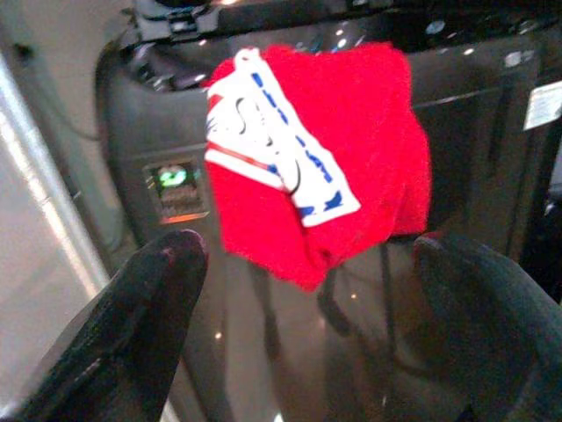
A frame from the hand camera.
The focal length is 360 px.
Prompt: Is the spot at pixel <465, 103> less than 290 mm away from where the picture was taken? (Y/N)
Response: N

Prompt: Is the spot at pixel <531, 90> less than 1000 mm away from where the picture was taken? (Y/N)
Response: Y

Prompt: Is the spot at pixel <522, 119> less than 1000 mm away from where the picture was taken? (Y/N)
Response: Y

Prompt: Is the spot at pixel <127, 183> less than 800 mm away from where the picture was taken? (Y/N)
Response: Y

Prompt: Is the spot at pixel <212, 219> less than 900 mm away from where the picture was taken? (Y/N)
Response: Y

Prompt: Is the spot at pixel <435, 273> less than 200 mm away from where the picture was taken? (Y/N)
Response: Y

